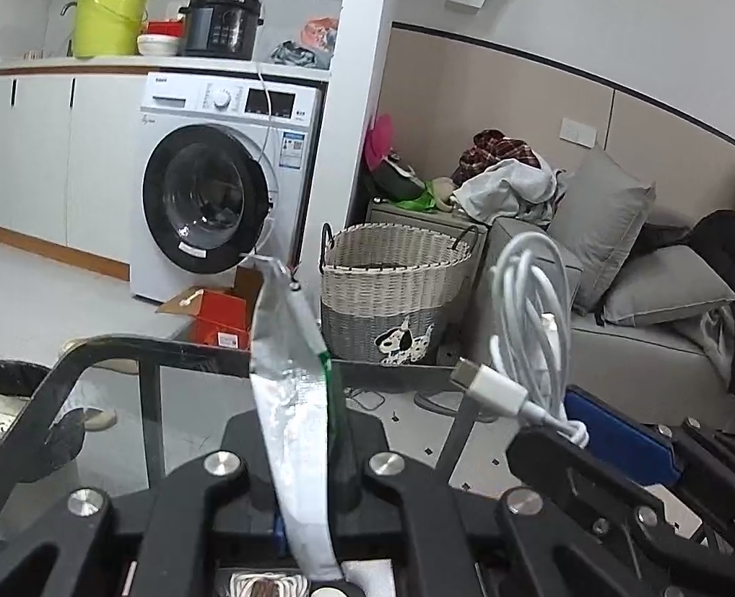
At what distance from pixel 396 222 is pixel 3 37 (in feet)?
7.107

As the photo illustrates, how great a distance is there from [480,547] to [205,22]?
1.590 metres

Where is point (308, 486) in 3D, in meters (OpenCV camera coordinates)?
(-0.010, 0.035, 0.076)

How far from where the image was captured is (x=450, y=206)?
1.619m

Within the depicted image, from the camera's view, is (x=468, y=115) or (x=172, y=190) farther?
(x=468, y=115)

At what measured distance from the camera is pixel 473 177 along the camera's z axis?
5.244ft

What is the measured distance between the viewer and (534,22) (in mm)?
1545

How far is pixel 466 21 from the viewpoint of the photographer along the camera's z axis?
157.9 centimetres

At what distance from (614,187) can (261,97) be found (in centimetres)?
111.2

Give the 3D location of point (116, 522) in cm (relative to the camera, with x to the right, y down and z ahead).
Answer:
(-4.3, 4.2, 6.4)

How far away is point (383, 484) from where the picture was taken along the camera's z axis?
0.080 meters

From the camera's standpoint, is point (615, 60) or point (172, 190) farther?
point (615, 60)

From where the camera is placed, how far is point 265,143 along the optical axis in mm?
1252

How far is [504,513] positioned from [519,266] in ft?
0.245

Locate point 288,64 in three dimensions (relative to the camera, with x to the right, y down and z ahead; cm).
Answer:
(-24.0, -75.7, 128.1)

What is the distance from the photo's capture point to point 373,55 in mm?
1193

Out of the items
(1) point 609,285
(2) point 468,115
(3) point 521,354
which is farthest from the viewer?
(2) point 468,115

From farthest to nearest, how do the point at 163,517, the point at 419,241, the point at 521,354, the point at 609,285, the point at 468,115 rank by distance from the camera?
the point at 468,115
the point at 419,241
the point at 609,285
the point at 521,354
the point at 163,517

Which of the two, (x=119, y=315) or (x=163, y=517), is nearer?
(x=163, y=517)

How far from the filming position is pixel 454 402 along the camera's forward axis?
0.620 meters

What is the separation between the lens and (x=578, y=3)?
4.868 ft

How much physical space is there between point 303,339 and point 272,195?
1290 millimetres

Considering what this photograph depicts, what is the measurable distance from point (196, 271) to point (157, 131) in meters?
0.482
